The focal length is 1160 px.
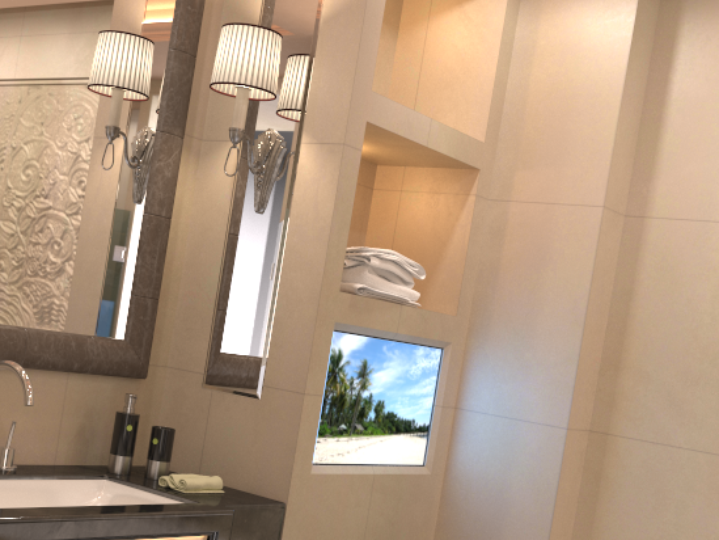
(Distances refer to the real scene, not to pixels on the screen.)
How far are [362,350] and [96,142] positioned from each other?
35.1 inches

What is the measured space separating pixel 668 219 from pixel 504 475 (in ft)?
2.87

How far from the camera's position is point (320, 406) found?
3.00 metres

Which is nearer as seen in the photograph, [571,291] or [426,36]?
[571,291]

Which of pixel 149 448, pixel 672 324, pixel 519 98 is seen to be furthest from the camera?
pixel 519 98

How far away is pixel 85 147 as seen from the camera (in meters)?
2.90

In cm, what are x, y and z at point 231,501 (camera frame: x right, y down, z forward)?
(-31, 56, 279)

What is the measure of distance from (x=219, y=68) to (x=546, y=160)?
42.3 inches

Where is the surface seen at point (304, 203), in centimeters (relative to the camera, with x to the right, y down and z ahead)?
(-14, -17, 302)

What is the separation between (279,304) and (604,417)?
107 centimetres

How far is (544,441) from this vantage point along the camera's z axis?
3371mm

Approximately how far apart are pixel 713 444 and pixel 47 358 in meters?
1.82

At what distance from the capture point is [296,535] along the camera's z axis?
9.72 feet

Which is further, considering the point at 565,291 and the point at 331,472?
the point at 565,291

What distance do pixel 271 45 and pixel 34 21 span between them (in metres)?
0.59

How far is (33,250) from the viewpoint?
279 centimetres

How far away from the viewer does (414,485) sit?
3.41m

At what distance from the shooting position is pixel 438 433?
3.49m

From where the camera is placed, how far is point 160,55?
10.1 feet

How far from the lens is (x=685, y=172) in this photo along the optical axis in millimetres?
3415

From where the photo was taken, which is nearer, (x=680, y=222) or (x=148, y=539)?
(x=148, y=539)

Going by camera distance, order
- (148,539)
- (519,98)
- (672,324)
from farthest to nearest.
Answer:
(519,98), (672,324), (148,539)

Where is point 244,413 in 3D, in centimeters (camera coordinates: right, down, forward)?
(-30, 38, 304)
